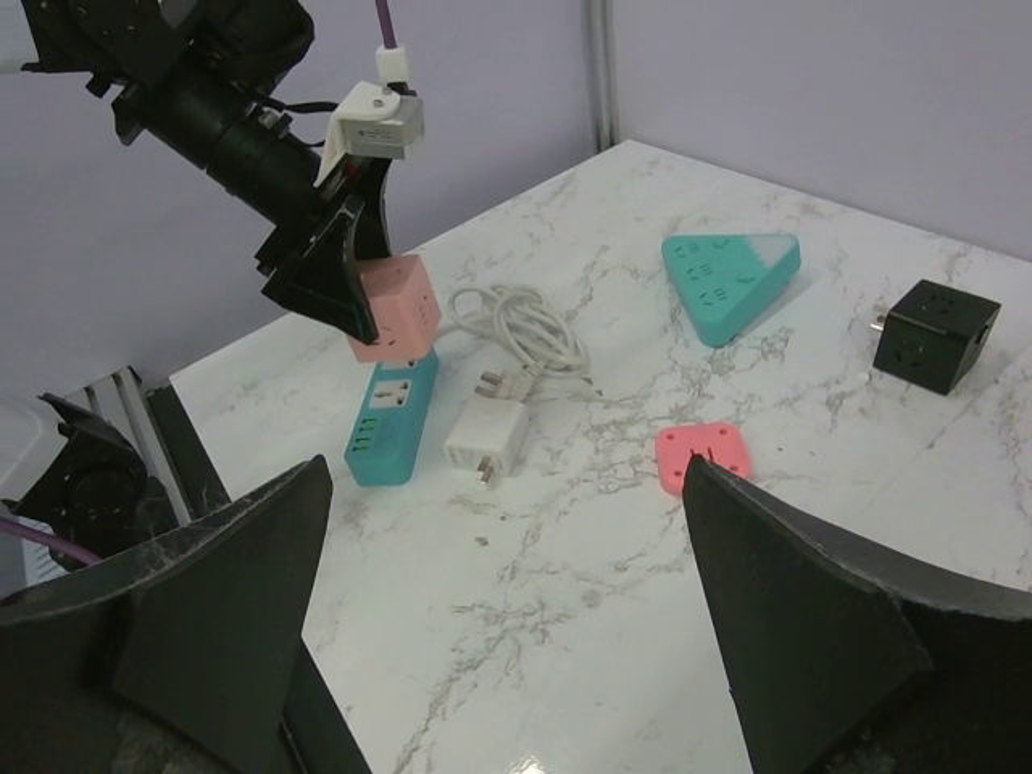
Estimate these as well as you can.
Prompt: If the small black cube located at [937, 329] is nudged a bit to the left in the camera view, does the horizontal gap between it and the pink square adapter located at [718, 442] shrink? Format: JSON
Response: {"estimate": "yes"}

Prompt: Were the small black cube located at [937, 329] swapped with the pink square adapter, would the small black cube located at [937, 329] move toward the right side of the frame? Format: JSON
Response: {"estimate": "no"}

